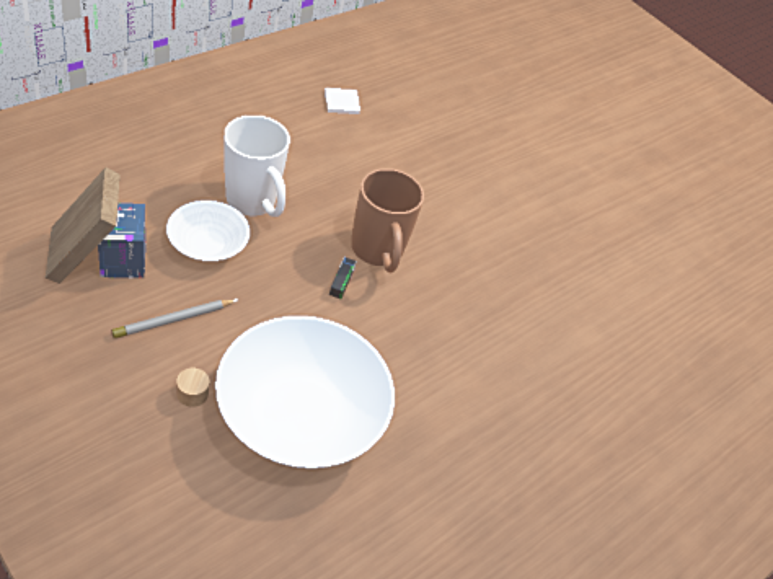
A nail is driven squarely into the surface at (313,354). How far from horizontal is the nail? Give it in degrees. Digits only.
47
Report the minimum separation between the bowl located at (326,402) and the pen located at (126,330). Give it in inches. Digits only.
3.1
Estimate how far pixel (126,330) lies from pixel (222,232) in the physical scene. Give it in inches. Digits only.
7.3
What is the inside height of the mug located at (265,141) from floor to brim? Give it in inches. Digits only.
3.8
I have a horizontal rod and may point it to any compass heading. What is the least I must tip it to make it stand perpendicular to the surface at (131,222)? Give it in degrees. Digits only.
90
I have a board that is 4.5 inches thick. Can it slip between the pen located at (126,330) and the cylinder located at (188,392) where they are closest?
No.
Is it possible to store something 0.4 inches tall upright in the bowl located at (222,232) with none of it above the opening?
Yes.
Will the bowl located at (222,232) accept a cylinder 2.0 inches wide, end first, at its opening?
Yes.
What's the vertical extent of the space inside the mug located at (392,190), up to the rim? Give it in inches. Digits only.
3.7
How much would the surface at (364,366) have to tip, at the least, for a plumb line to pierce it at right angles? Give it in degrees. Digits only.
56
